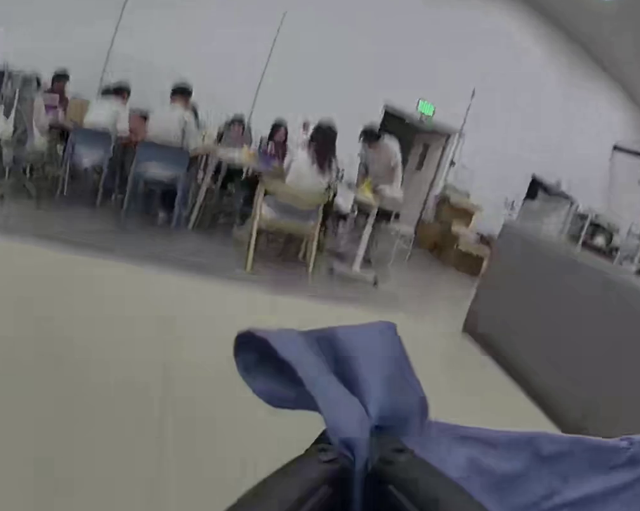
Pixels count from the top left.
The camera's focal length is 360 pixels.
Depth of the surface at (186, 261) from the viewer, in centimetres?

Roughly 261.6 cm.

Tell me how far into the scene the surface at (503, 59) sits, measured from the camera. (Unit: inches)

Roughly 225.0 in.

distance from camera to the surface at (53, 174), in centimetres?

Approximately 307.9 cm.

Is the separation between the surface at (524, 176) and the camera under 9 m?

Yes

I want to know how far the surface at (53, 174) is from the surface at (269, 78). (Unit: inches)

~135.7 in

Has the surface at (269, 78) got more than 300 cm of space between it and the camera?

Yes

